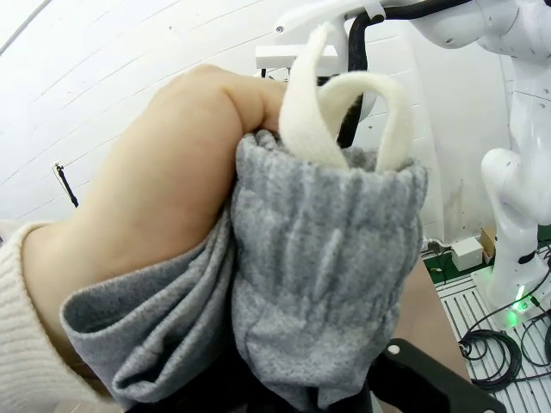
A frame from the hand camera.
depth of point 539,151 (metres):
0.4
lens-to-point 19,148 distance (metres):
1.9
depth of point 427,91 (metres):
1.5
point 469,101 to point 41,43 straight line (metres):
2.7
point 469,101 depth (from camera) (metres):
1.4
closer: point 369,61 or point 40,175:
point 369,61
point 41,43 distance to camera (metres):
1.5
